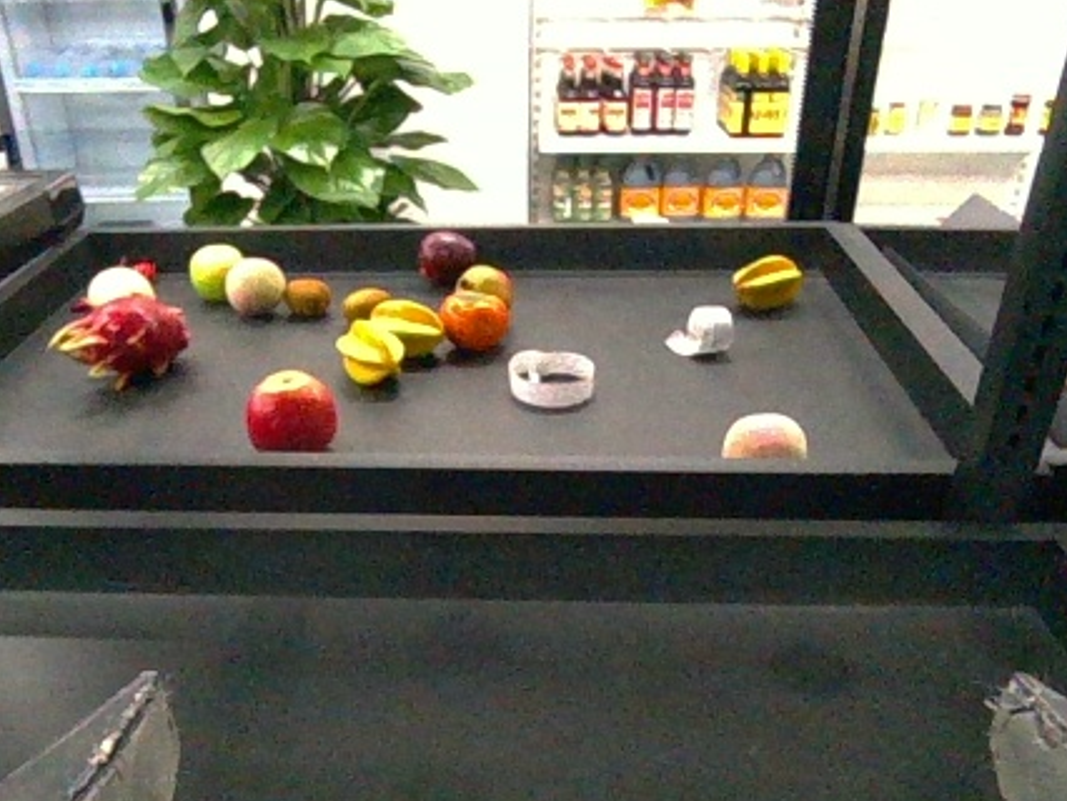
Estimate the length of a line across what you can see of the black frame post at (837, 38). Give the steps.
Real size: about 11.8 cm
Edge pixels: (813, 34), (882, 46)
Apparent size = sqrt((882 - 813)^2 + (46 - 34)^2) = 70 px
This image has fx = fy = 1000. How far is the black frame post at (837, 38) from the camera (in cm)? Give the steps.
Depth = focal length * real size / apparent size = 1000 * 11.8 / 70 = 168.6 cm
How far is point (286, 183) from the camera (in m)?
2.12
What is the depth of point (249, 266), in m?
1.38
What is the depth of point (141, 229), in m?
1.58
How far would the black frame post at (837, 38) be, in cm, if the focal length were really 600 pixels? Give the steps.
Depth = focal length * real size / apparent size = 600 * 11.8 / 70 = 101.1 cm
